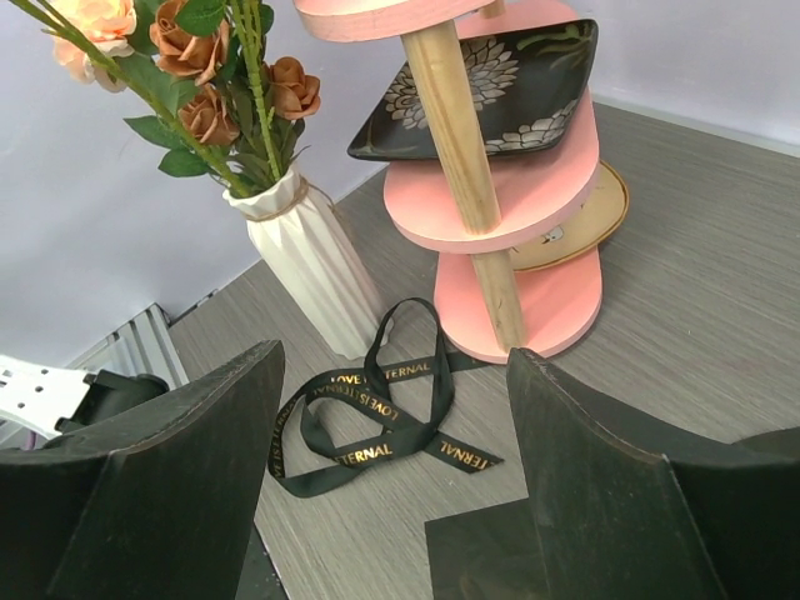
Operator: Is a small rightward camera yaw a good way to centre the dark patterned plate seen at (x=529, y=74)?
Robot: Yes
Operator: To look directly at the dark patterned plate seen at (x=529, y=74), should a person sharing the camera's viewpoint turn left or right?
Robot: Right
